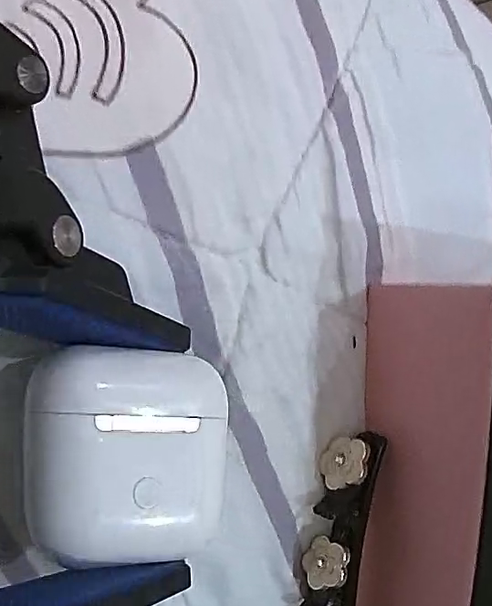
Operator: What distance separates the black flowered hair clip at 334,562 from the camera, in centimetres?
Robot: about 14.6 centimeters
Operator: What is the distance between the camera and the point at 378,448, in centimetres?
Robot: about 15.3 centimeters
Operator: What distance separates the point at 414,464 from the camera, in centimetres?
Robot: about 14.9 centimeters
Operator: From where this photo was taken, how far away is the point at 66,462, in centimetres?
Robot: about 9.6 centimeters
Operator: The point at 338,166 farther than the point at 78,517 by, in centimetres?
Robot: about 5.7 centimeters
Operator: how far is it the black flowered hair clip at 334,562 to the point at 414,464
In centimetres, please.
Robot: about 3.7 centimeters
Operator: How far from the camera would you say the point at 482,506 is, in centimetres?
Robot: about 12.9 centimeters
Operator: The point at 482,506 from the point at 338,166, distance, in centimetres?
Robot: about 10.0 centimeters
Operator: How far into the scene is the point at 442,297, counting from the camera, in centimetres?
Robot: about 14.3 centimeters
